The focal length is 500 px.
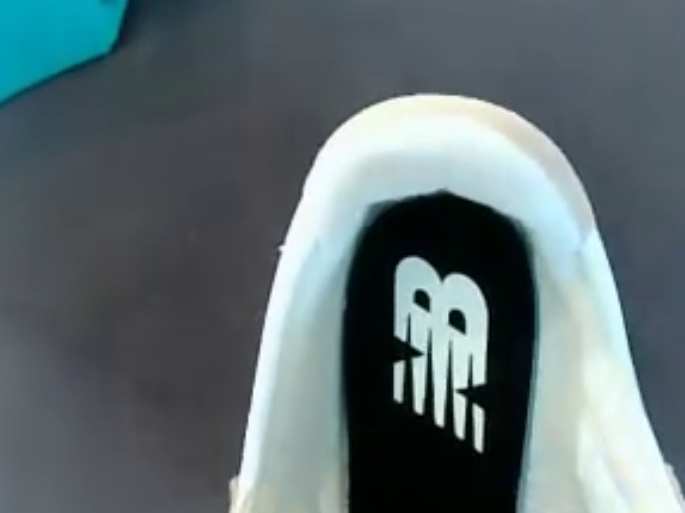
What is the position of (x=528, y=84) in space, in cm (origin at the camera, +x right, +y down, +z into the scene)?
(7.3, -7.7, 19.8)

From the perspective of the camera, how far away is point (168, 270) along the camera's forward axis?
0.22 metres

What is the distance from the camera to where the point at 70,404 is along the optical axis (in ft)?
0.72

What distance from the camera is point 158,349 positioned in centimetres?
21.3

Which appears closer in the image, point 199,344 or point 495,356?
point 495,356

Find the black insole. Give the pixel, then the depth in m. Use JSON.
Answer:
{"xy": [435, 382], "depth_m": 0.145}

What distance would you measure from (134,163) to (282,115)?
2.98 inches

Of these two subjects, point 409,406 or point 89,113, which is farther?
point 89,113

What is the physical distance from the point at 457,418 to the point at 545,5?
0.618ft

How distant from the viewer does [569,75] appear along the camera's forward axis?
195 mm

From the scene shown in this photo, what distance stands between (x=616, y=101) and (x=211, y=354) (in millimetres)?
203

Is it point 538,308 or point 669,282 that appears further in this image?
point 669,282

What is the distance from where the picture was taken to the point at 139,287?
219 millimetres

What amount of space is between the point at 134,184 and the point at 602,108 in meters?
0.21

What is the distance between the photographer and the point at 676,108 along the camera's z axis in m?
0.18

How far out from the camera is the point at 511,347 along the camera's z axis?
140mm

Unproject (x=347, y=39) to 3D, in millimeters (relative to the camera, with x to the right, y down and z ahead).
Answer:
(-3, -100, 216)

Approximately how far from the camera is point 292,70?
0.22 meters
